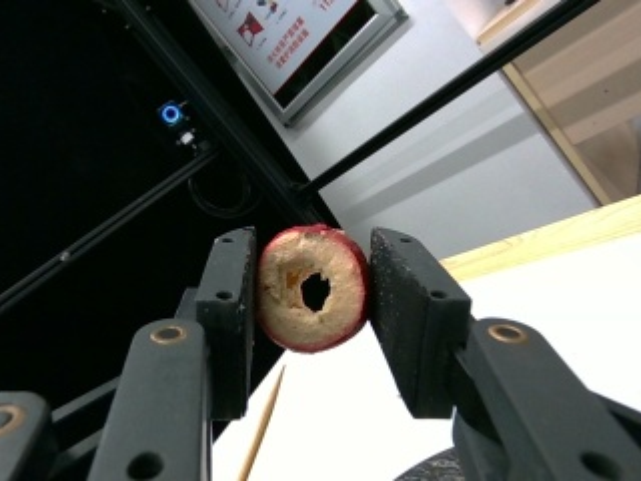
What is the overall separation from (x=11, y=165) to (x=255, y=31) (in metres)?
1.018

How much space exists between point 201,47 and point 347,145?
67.5 centimetres

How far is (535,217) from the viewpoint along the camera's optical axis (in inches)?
60.52

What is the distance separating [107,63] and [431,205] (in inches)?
51.00

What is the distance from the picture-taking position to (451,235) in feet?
5.723

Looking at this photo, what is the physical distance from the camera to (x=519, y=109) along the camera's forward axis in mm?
1389

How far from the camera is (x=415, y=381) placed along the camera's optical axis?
0.081 meters

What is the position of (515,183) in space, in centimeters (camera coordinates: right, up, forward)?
(64.4, 19.0, 151.0)

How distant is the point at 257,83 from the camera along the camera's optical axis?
1.816 meters

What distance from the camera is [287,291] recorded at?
109 millimetres

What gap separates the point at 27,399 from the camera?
0.054 m

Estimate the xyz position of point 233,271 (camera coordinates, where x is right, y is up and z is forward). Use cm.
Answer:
(-1.7, -0.6, 8.5)

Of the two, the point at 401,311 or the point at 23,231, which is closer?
the point at 401,311

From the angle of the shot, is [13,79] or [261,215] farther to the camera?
[261,215]

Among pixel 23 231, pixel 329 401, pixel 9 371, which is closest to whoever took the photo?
pixel 329 401

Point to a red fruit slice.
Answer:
(313, 289)

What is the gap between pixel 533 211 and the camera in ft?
5.016

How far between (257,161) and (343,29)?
0.545 meters
